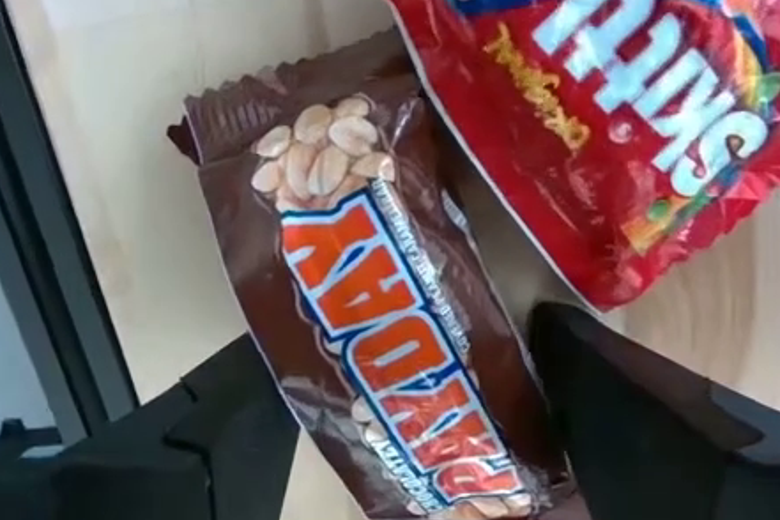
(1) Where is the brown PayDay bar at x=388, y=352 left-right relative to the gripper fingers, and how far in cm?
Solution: About 1.0cm to the left.
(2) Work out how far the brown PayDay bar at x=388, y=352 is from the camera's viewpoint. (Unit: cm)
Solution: That's 7.8cm.
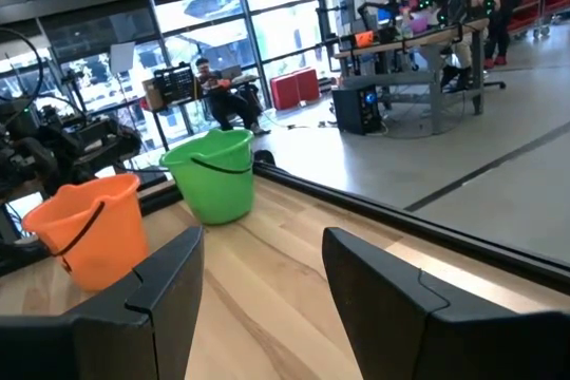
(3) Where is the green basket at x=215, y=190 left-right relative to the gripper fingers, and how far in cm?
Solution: About 5.2cm to the left.
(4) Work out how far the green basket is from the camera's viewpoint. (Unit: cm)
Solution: That's 55.5cm.
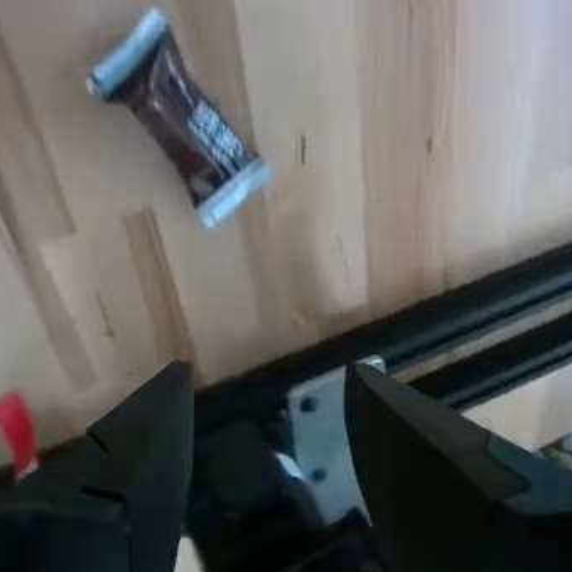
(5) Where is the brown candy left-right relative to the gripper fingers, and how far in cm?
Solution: About 2.8cm to the left.
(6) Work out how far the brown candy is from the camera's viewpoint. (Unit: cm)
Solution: That's 17.7cm.
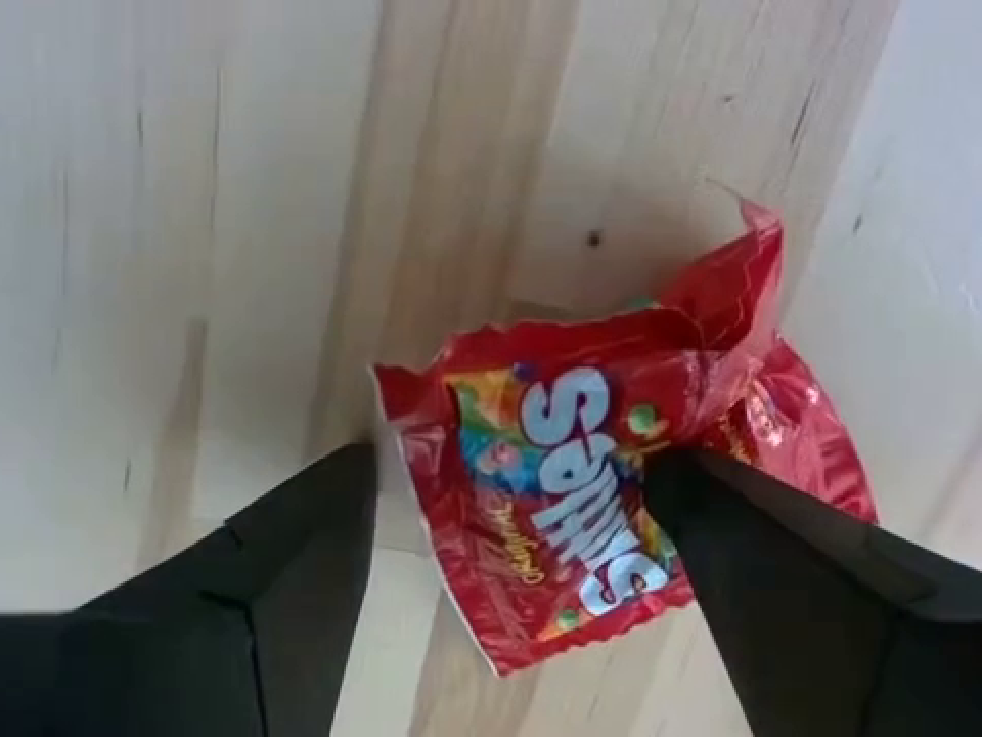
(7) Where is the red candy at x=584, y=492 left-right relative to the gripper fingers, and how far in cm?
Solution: About 0.4cm to the right.
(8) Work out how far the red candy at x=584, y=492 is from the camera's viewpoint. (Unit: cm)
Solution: That's 9.3cm.
